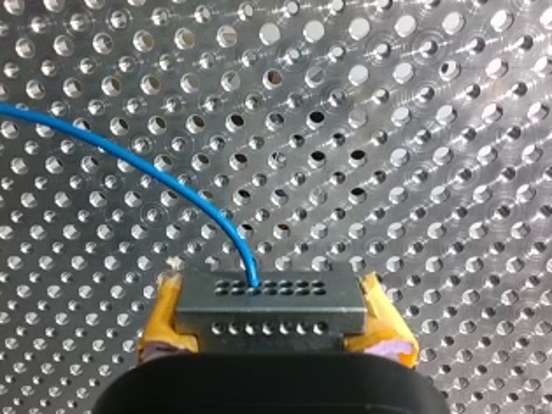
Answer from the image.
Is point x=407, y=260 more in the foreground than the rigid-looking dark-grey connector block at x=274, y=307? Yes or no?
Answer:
no
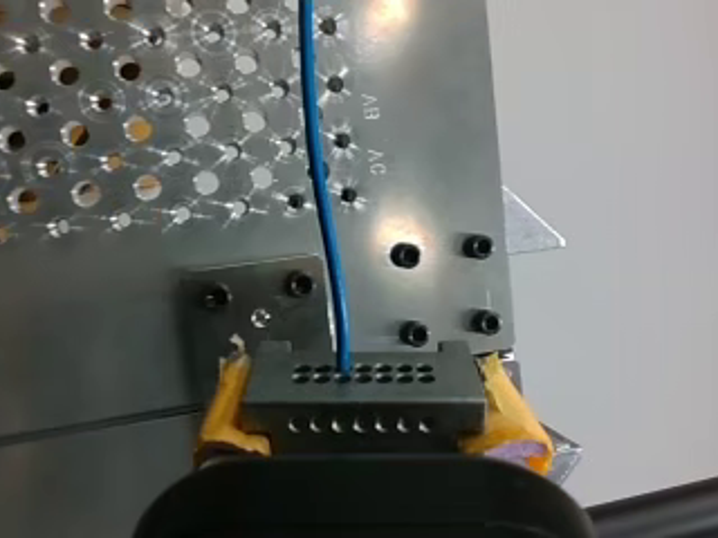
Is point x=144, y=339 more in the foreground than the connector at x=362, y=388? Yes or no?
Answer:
no
